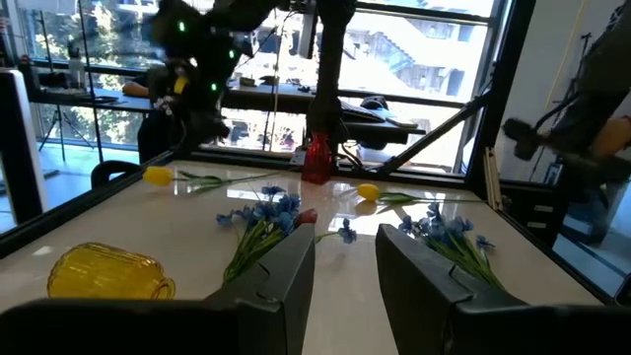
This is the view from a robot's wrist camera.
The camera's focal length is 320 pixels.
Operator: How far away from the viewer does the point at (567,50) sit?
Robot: 115.9 in
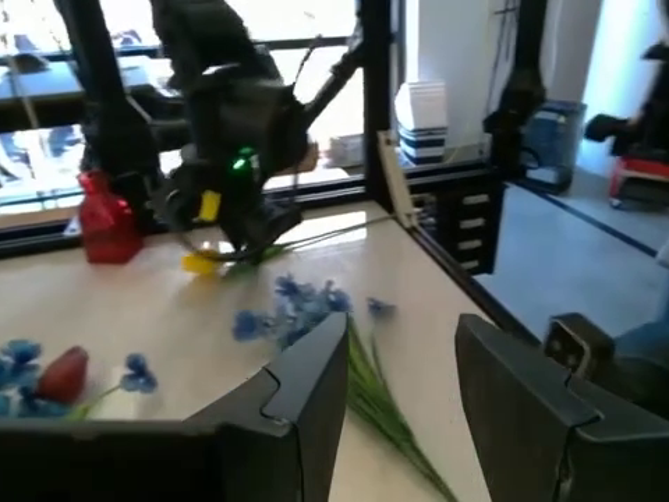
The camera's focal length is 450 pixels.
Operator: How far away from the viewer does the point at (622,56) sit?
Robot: 106.2 in
